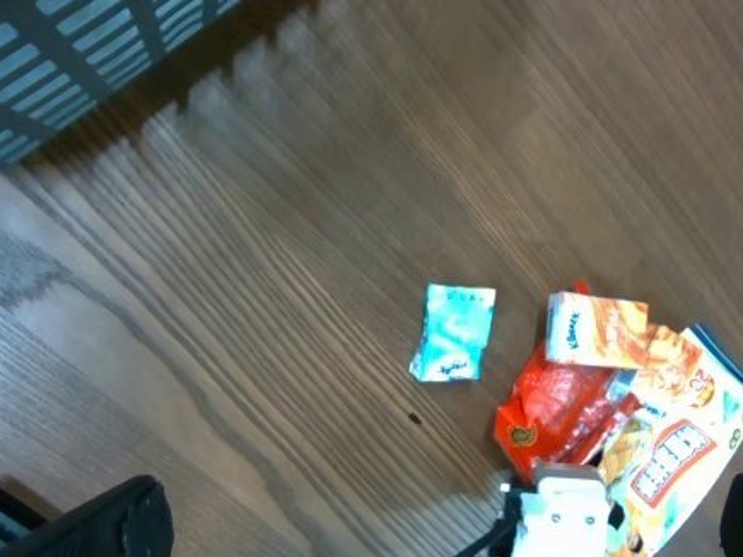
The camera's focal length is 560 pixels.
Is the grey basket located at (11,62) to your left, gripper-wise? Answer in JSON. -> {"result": true}
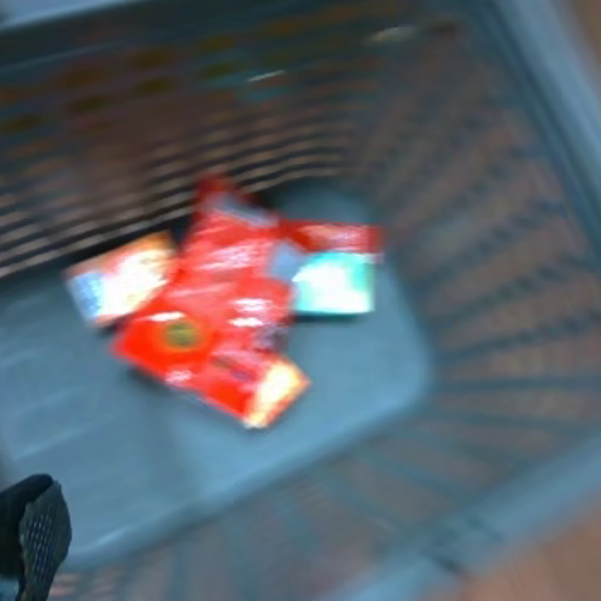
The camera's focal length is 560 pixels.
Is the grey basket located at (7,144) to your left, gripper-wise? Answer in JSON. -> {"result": true}
